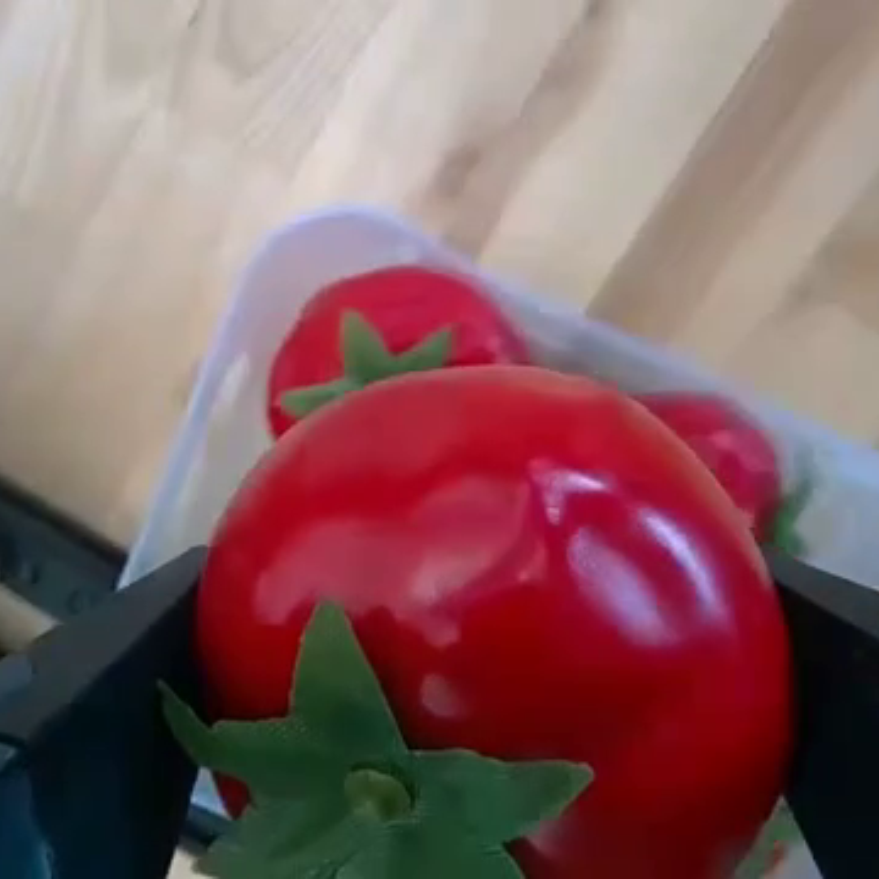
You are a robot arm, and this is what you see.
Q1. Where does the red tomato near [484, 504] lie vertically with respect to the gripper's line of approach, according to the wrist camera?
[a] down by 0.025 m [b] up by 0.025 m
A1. b

